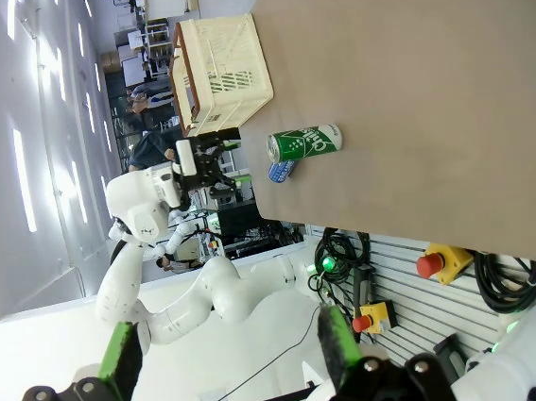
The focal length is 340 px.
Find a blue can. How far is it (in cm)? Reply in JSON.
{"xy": [274, 174], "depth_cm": 86.4}
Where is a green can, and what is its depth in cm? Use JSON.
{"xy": [297, 144], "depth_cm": 57.7}
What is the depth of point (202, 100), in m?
0.78
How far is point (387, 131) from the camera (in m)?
0.46
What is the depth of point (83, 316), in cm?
195.4
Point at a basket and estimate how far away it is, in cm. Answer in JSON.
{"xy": [219, 79], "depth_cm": 78.5}
